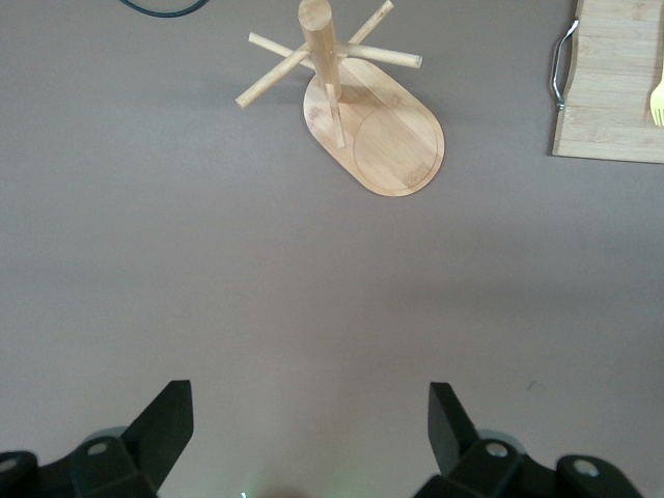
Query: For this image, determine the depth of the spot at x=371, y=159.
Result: 57.2 cm or so.
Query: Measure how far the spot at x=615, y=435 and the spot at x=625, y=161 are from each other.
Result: Around 44.0 cm.
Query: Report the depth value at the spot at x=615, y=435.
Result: Estimated at 65.3 cm.
